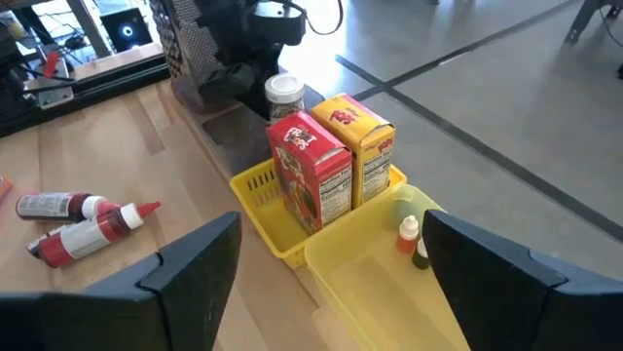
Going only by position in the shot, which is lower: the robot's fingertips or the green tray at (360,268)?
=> the green tray at (360,268)
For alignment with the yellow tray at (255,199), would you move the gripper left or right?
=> left
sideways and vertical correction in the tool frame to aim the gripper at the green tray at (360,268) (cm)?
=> right 4.0 centimeters; down 14.4 centimeters
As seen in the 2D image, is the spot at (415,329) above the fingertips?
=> no
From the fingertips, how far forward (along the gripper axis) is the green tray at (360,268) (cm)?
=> 16.5 centimeters
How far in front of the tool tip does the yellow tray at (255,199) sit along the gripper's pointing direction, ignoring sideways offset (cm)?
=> 23.2 centimeters
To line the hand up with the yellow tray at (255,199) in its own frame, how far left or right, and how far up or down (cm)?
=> left 7.3 centimeters; down 10.0 centimeters
